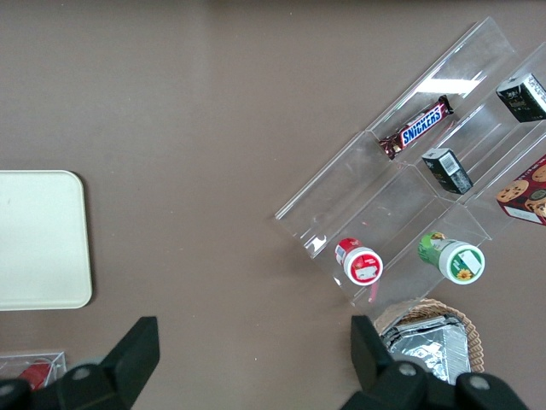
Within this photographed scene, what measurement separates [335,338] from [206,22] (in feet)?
2.028

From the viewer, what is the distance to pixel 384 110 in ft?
1.987

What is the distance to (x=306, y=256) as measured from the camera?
63.3 centimetres

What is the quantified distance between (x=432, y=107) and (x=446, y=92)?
0.067 meters

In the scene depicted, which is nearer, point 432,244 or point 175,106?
point 432,244

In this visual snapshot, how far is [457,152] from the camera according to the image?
2.013ft

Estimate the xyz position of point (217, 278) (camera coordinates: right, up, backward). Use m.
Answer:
(-0.112, -0.142, -0.629)

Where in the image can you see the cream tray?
(38, 239)

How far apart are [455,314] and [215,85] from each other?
1.923 ft

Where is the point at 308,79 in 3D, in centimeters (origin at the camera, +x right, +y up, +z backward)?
(5.3, 21.6, -59.2)

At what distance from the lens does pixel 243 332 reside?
64.7 cm

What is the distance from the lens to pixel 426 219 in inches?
24.79

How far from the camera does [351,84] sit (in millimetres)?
597

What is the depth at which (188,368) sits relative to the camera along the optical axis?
0.653 metres

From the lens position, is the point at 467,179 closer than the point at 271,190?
Yes

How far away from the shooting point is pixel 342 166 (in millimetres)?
611

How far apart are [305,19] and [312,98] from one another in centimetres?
13.1

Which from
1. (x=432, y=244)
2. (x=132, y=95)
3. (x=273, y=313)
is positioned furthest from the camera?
(x=273, y=313)
